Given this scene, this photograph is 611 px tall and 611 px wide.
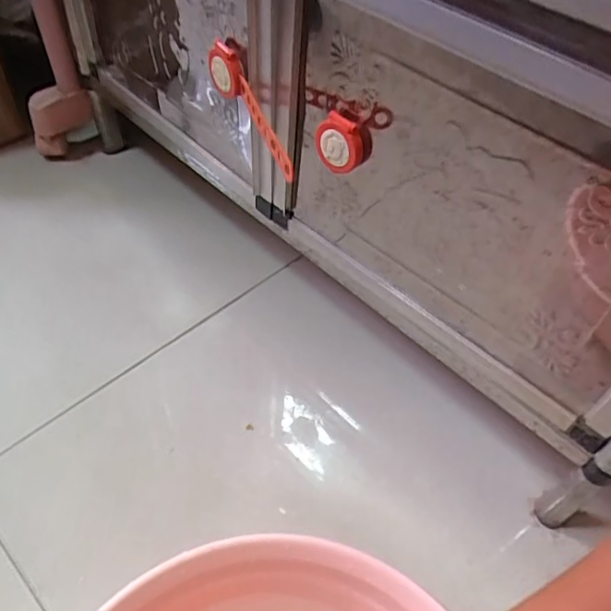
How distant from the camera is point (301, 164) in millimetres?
528

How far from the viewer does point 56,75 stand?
0.824 meters

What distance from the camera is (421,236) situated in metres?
0.463

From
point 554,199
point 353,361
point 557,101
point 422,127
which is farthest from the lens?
point 353,361

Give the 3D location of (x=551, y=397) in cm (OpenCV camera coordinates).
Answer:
(19.7, 7.3, 45.1)

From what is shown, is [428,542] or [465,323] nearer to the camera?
[465,323]

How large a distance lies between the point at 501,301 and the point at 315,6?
10.31 inches

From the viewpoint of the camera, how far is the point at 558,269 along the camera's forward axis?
38.2cm

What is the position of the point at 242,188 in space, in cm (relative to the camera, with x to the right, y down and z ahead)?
(-6.9, -12.8, 61.5)

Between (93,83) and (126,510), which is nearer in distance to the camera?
(126,510)

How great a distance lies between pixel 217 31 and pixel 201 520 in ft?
1.475

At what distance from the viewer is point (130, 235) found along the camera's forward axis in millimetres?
785

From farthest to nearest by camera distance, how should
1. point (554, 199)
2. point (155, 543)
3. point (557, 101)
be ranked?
point (155, 543) > point (554, 199) > point (557, 101)

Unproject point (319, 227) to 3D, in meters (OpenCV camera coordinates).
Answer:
(0.014, -0.077, 0.554)

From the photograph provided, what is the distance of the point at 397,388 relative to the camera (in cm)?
63.0

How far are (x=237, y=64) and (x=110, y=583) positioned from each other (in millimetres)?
467

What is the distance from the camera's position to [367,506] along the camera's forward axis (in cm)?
54.6

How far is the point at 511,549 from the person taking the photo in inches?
20.42

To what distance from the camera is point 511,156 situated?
0.365 m

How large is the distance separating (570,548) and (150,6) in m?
0.682

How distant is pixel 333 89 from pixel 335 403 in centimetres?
32.1

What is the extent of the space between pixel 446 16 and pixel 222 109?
11.27 inches

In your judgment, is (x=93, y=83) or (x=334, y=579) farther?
(x=93, y=83)
